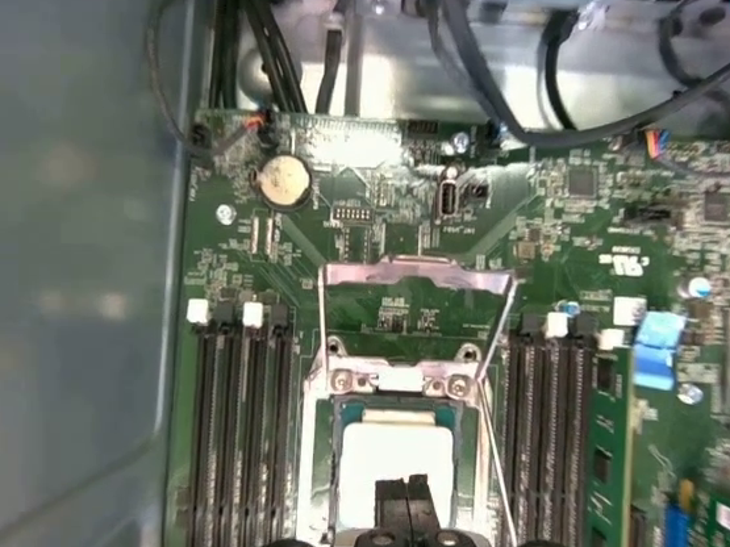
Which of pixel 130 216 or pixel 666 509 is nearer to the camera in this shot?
pixel 130 216

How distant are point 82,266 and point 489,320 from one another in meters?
0.147

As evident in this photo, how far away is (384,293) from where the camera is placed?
21.2cm

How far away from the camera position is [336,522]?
19.8 centimetres

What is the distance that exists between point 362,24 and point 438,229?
10.1 centimetres

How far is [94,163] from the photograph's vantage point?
147mm

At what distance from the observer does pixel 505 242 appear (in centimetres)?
21.5

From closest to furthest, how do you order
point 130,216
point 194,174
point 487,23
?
point 130,216, point 194,174, point 487,23

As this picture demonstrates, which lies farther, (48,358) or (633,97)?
(633,97)

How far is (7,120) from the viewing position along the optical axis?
0.363 ft

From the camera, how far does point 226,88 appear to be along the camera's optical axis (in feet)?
0.765

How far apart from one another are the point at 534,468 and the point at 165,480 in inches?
5.81

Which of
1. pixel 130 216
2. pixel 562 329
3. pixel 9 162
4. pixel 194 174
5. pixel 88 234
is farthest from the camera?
pixel 194 174

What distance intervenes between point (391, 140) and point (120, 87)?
0.103m

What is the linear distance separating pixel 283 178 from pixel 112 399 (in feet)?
0.335

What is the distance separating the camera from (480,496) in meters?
0.204

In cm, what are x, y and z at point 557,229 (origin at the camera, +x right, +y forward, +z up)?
(8.0, 21.5, 1.8)

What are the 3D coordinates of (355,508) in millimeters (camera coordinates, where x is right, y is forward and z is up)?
(-3, 195, -89)

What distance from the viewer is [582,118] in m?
0.233

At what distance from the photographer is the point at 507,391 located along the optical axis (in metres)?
0.207

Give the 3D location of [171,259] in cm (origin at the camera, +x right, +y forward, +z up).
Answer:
(-7.6, 20.7, 0.5)

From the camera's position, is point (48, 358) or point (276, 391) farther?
point (276, 391)

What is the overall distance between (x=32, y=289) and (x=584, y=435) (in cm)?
19.3
